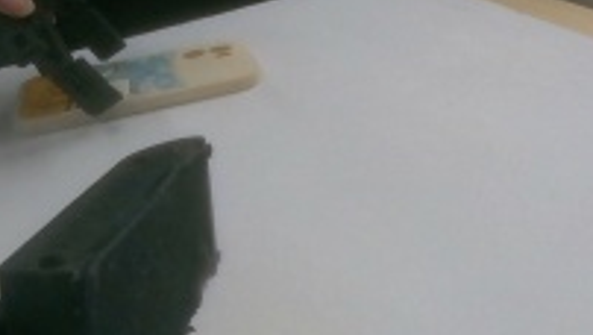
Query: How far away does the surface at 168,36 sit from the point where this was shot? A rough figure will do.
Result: 23 inches
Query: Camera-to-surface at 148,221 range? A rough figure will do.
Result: 3 inches
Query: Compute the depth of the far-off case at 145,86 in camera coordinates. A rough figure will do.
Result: 19 inches
